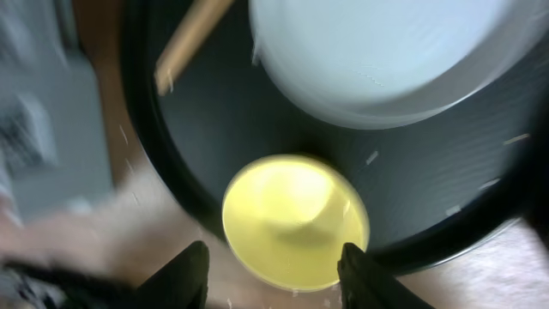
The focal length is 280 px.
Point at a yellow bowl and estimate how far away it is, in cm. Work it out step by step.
Position in the image: (294, 211)
Endpoints: (251, 270), (334, 171)
Apparent size = sqrt((334 - 251)^2 + (270 - 171)^2) = 129 px
Actual size ≈ 11.7 cm
Depth = focal length * actual size / apparent size = 280 * 11.7 / 129 = 25.4 cm
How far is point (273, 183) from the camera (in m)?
0.26
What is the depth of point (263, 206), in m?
0.27
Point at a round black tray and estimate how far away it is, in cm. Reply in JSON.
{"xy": [226, 123], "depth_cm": 27.0}
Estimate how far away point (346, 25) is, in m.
0.21
